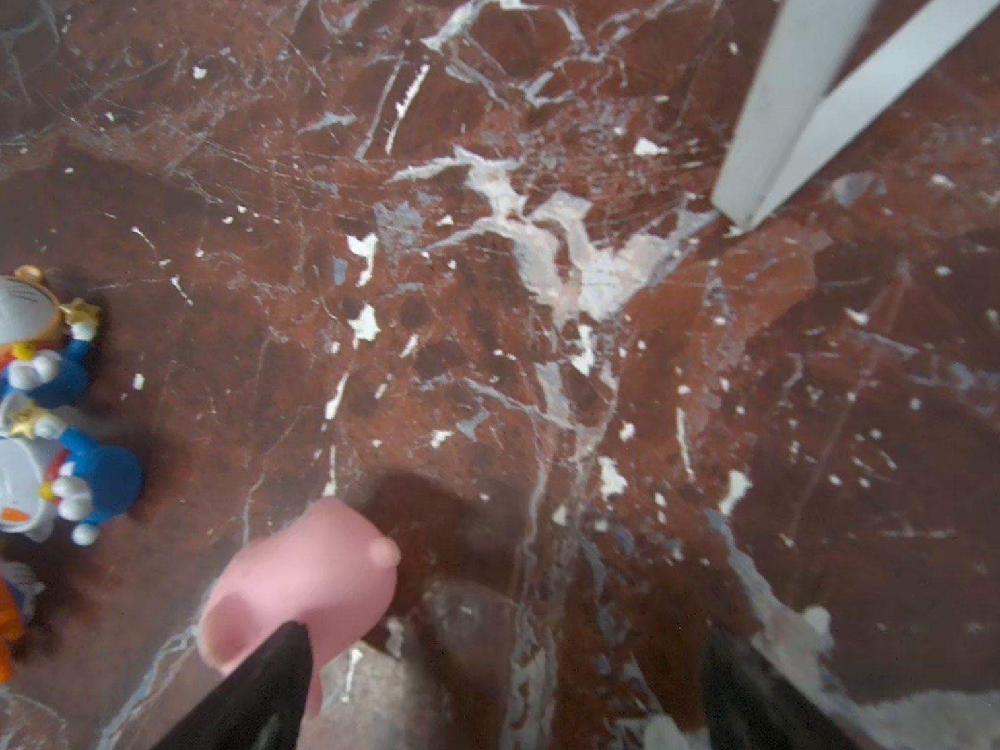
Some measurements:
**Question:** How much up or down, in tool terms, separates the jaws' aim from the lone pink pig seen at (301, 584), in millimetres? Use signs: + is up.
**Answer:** +7

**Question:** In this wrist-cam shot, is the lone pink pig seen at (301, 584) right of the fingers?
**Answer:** No

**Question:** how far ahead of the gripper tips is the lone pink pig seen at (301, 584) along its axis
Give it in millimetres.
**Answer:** 8

